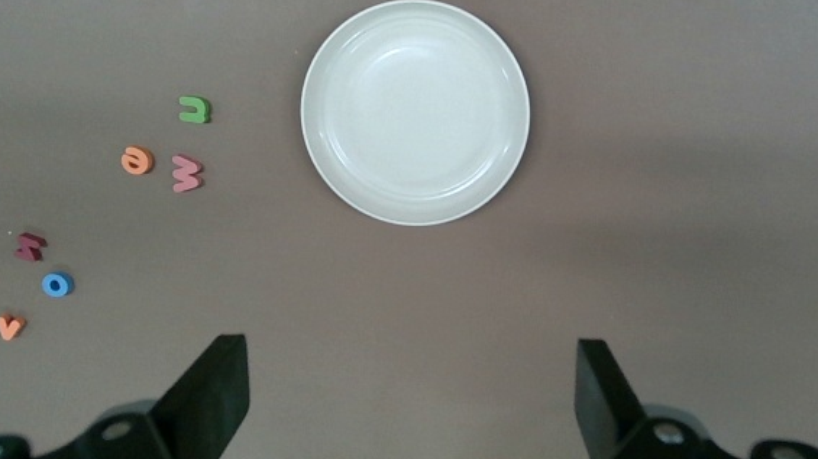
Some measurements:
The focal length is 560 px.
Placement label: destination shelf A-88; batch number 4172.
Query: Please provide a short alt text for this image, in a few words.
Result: White plate and colourful letters on table
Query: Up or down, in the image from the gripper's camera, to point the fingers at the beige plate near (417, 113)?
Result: Up
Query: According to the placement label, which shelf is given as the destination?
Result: The destination shelf is A-88.
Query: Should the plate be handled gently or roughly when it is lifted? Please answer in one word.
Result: Gently
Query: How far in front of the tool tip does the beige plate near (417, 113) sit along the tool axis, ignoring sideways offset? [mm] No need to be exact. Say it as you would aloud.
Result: Three hundred fifty-one millimetres
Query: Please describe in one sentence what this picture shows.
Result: A round white plate and several small, colourful letter-shaped pieces lie on a plain greyish-brown surface, with two dark gripper fingers visible at the bottom edge.
